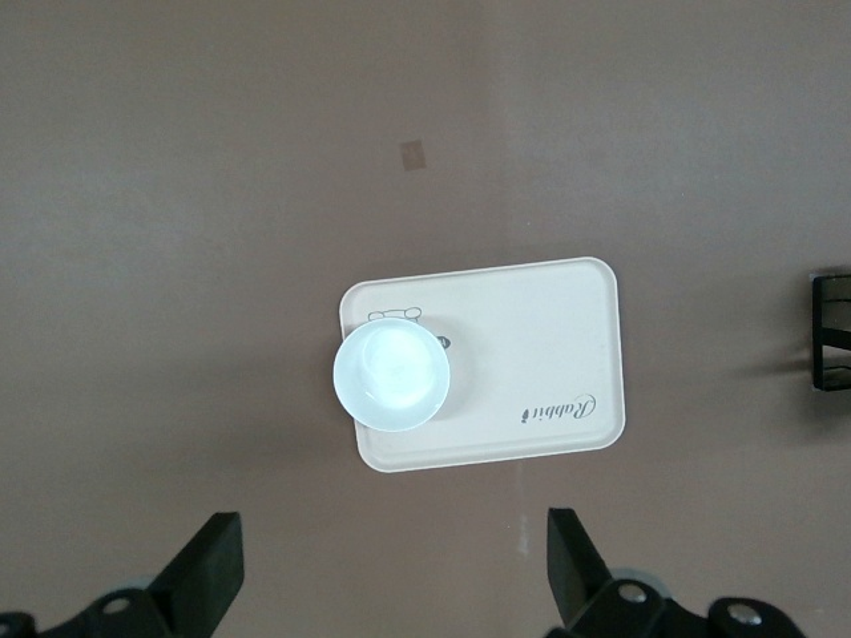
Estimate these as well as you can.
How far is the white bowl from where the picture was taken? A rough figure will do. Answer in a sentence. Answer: In this image, the depth of the white bowl is roughly 56 cm.
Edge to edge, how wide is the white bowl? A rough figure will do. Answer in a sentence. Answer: The white bowl measures 12 cm across.
